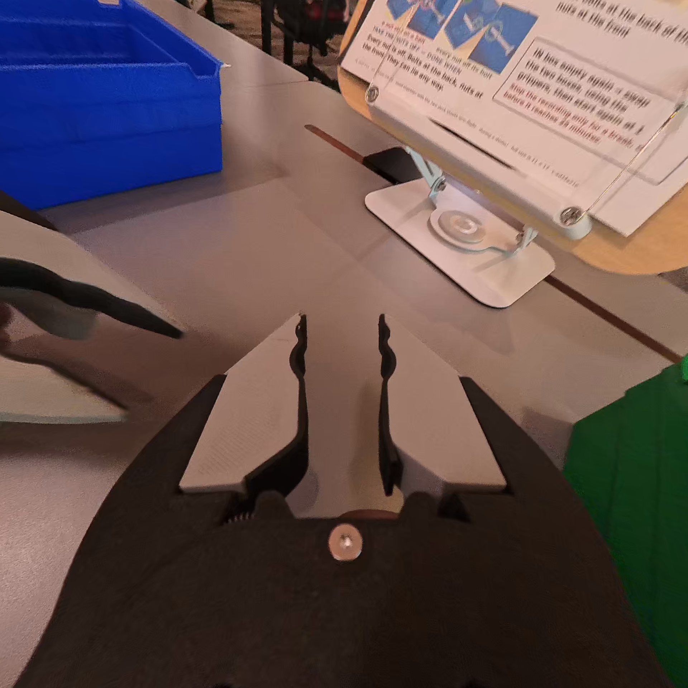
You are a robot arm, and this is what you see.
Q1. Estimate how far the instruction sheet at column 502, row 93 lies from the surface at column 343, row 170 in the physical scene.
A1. Approximately 24.1 cm

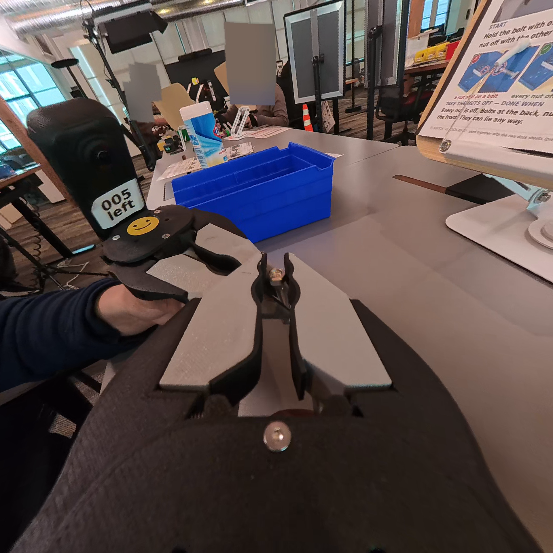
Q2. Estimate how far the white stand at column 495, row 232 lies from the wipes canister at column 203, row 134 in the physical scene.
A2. Approximately 67.5 cm

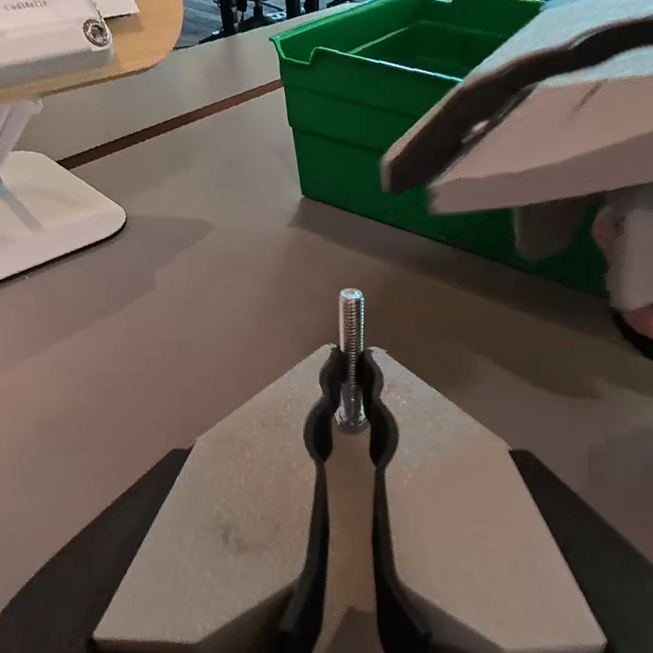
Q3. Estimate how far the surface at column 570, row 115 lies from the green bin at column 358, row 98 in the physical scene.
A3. Approximately 26.2 cm

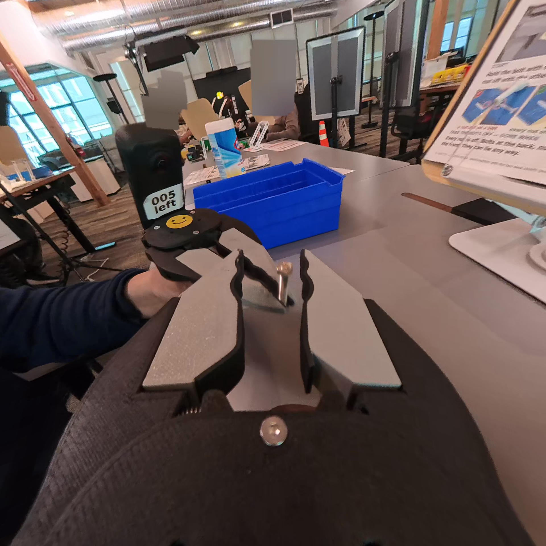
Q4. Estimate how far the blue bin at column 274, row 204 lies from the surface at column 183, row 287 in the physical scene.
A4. Approximately 22.3 cm

